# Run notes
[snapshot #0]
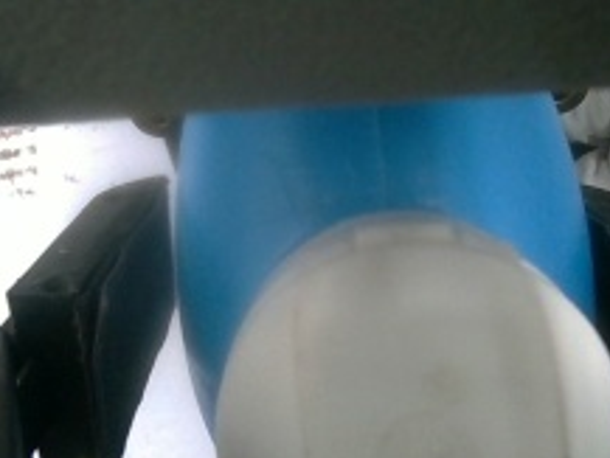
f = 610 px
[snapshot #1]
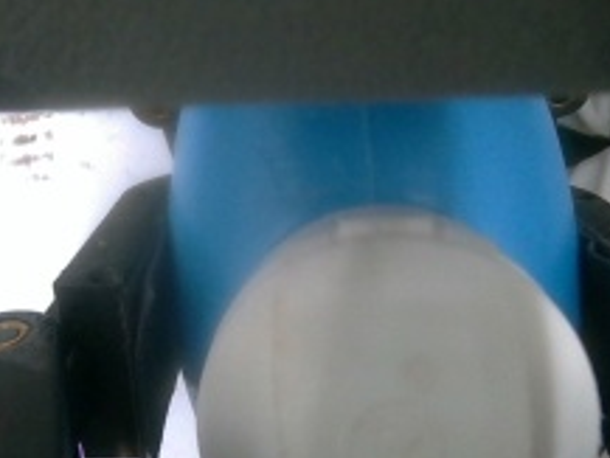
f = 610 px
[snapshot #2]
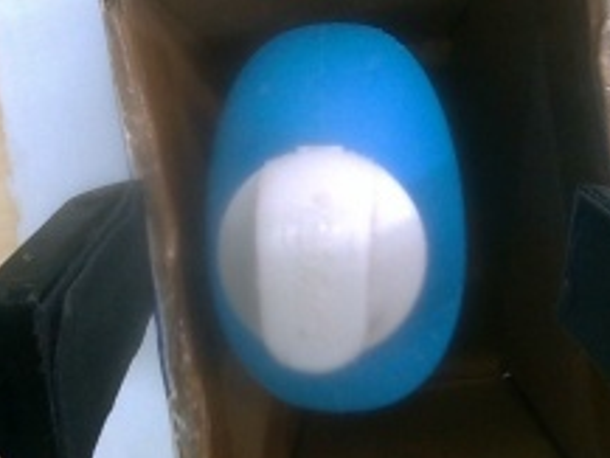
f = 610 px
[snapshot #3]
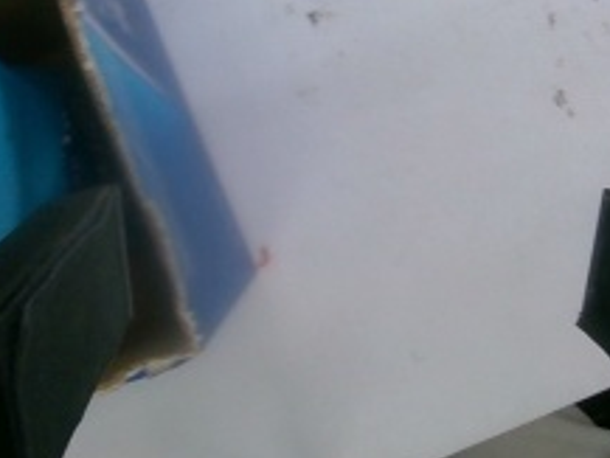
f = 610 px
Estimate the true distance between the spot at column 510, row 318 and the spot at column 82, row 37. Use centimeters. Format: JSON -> {"estimate_cm": 27.1}
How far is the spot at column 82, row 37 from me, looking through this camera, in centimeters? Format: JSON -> {"estimate_cm": 17.1}
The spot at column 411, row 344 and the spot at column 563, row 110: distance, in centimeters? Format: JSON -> {"estimate_cm": 15.5}
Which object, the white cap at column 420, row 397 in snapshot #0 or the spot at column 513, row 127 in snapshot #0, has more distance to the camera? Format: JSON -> {"estimate": "spot at column 513, row 127 in snapshot #0"}
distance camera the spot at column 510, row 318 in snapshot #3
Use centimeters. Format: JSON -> {"estimate_cm": 34.6}
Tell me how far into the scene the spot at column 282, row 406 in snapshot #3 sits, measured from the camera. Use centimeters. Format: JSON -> {"estimate_cm": 34.9}
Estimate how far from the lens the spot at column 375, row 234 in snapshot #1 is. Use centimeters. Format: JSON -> {"estimate_cm": 6.4}
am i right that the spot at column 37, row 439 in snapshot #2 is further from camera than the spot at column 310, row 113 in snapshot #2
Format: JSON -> {"estimate": false}
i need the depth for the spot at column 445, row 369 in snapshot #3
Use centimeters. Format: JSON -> {"estimate_cm": 34.8}
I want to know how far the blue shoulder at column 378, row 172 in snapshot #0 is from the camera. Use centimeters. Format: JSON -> {"estimate_cm": 7.3}
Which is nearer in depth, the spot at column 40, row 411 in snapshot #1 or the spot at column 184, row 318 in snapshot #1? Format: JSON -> {"estimate": "spot at column 40, row 411 in snapshot #1"}
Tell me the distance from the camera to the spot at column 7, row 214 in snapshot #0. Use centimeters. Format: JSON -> {"estimate_cm": 32.9}
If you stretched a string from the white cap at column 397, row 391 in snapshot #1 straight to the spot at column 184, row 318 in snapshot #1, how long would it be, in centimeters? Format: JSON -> {"estimate_cm": 3.7}
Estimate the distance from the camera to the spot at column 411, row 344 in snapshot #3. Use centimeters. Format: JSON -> {"estimate_cm": 34.7}
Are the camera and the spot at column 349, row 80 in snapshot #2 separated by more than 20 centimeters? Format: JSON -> {"estimate": false}
